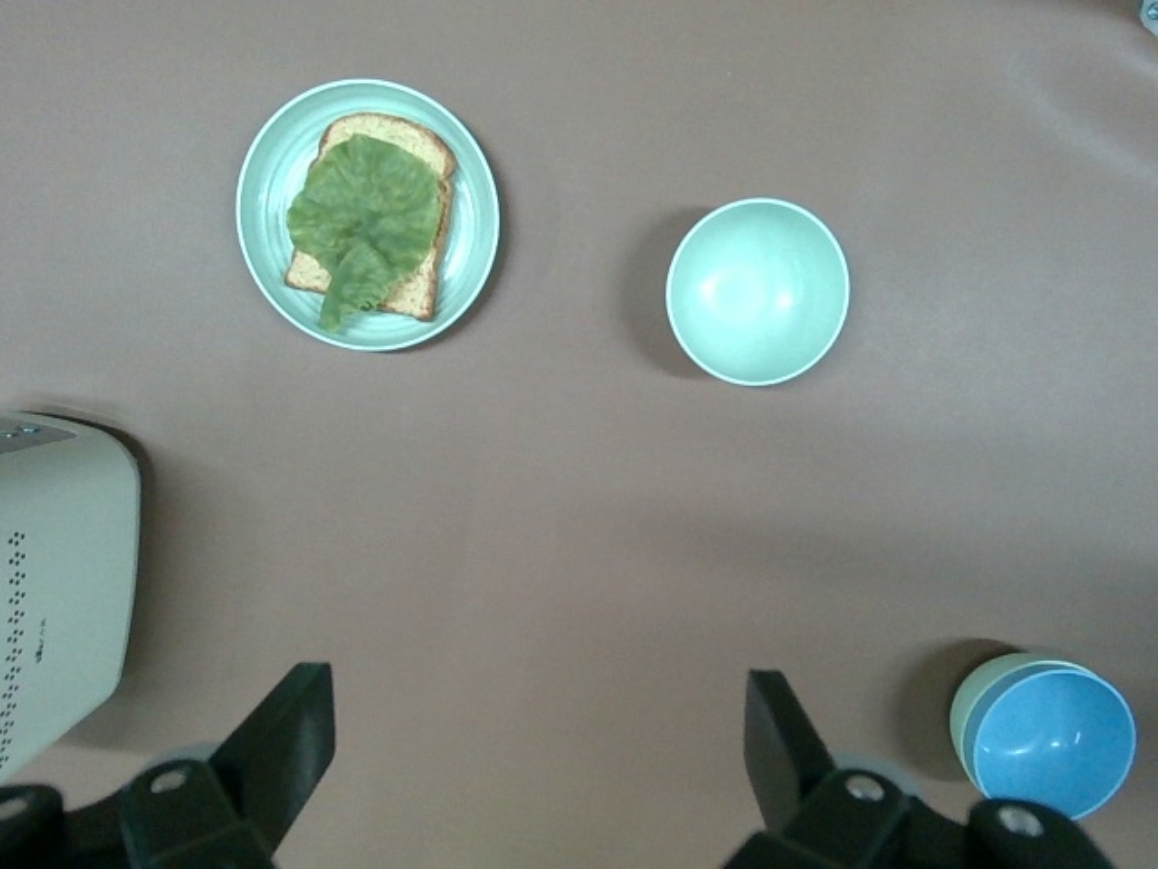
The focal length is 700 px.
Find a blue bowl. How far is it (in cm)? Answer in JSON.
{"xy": [1052, 737], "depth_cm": 60.3}
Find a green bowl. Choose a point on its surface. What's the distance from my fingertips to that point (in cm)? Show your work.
Where the fingertips would meet: at (540, 707), depth ~ 16.4 cm
Green bowl: at (757, 279), depth ~ 55.6 cm
Ahead = object depth - fingertip depth = 55.6 - 16.4 = 39.2 cm
Right of the fingertips ~ 14.7 cm
Down from the fingertips ~ -19.1 cm
Total distance = sqrt(ahead**2 + right**2 + down**2) = sqrt(39.2**2 + 14.7**2 + (-19.1)**2) = 46.0 cm
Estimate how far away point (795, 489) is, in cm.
59.4
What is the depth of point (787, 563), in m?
0.603
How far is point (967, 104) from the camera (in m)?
0.547
